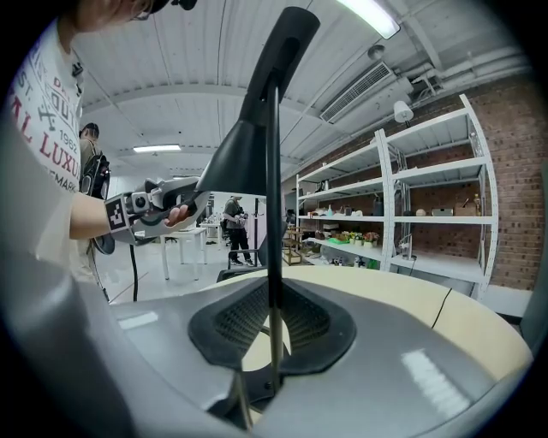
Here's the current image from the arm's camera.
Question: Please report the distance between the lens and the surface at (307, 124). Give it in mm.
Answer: 2236 mm

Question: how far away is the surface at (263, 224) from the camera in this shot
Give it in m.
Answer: 2.15 m

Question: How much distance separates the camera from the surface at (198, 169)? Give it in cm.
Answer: 454 cm

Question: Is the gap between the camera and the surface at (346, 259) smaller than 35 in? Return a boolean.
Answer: False

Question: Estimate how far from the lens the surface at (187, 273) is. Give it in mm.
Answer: 1899 mm

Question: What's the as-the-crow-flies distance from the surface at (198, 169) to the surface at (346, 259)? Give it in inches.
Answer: 224 in

